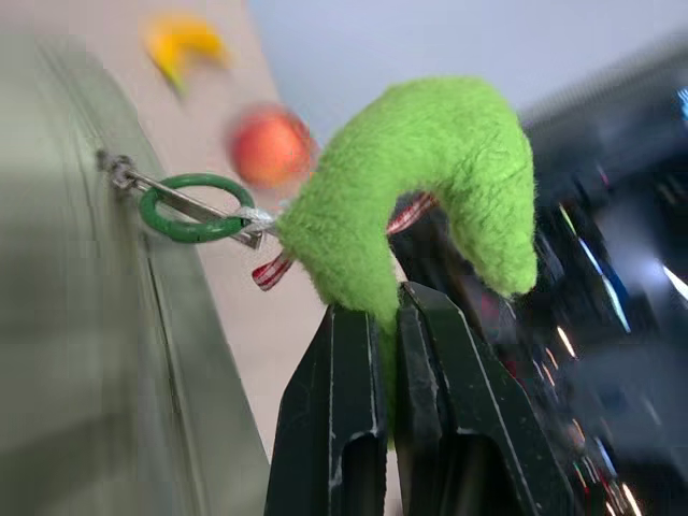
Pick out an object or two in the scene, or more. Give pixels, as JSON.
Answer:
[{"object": "small green ring", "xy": [196, 210]}]

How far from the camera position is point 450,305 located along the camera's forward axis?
7.9 cm

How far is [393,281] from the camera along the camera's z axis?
0.081 meters

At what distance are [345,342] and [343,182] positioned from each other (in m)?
0.030

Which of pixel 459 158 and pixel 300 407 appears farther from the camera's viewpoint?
pixel 459 158

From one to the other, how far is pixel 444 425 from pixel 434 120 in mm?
58

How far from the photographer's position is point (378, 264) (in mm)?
80

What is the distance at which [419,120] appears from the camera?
8.6 centimetres

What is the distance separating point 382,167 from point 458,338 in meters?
0.035

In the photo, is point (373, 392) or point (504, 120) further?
point (504, 120)

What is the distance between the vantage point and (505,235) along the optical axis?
0.090 m

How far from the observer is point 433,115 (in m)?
0.087

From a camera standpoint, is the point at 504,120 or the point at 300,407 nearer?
the point at 300,407

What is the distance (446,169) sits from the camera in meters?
0.089

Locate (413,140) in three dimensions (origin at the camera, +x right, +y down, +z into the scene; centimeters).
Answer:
(1.5, -2.3, 8.4)

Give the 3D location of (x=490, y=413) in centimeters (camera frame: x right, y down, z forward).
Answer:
(2.2, 2.2, 6.0)

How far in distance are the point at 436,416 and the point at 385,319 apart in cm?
2.0

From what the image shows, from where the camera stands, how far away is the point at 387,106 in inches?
3.43
